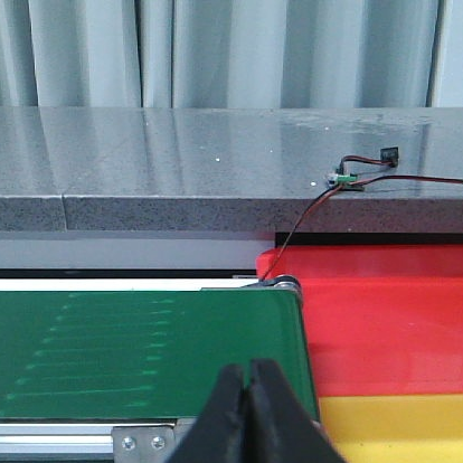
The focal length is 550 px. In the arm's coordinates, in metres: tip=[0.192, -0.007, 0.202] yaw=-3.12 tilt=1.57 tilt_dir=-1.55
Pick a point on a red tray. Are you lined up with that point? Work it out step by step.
Red tray: at (427, 324)
Where the gripper would land if lowered vertically: below the image
Offset right in the image ≈ 0.158 m
Offset up in the image ≈ 0.352 m
Image right, in the arm's axes = (cos(yaw), sin(yaw)) = (cos(-3.12), sin(-3.12)) = (-1.000, -0.022)
Image up, in the arm's axes = (-sin(yaw), cos(yaw)) = (0.022, -1.000)
Move = offset right × image right + offset up × image up = 0.158 × (-1.000, -0.022) + 0.352 × (0.022, -1.000) = (-0.150, -0.355) m
New position = tip + move = (0.192, -0.007) + (-0.150, -0.355) = (0.042, -0.362) m
Length of the move = √((-0.150)² + (-0.355)²) = 0.385 m
Lined up (within 0.02 m)? 0.385 ≥ 0.02, so no
